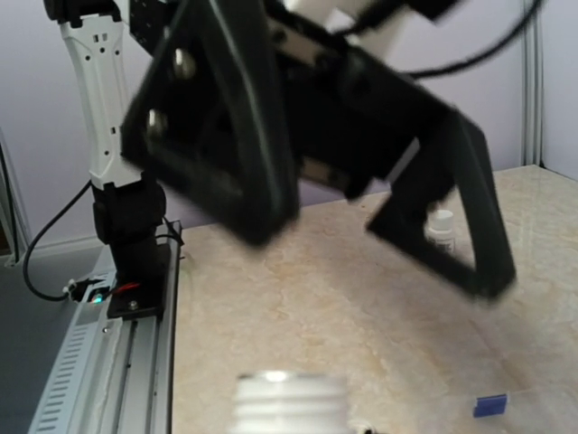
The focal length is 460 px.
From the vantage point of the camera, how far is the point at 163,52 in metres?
0.13

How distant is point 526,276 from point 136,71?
649 millimetres

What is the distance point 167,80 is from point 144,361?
0.38 meters

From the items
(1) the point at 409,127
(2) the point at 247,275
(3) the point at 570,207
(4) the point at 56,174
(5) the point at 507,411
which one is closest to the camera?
(1) the point at 409,127

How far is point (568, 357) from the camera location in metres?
0.36

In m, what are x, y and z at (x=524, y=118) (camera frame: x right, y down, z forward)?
(0.502, -0.206, 0.890)

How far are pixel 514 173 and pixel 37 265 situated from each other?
884 mm

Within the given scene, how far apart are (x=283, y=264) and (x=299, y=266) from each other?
0.03 metres

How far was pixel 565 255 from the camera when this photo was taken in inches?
20.57

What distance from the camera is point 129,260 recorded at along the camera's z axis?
1.890 ft

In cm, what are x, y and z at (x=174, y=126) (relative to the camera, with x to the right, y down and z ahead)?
(-3.5, -2.9, 14.2)

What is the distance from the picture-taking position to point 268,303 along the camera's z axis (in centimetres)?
52.4

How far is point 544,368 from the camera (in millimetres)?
356

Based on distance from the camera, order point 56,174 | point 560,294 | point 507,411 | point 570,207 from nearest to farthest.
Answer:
point 507,411
point 560,294
point 570,207
point 56,174

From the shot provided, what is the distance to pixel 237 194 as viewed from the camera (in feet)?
0.35

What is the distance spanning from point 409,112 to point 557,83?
2.656ft

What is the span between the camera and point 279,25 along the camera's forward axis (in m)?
0.16

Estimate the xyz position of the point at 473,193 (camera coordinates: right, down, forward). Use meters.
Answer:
(0.072, -0.009, 0.168)

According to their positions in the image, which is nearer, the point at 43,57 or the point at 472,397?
the point at 472,397

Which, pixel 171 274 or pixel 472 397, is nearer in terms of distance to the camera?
pixel 472 397

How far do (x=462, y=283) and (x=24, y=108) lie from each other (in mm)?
769

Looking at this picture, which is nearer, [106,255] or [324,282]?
[324,282]

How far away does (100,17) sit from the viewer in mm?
453
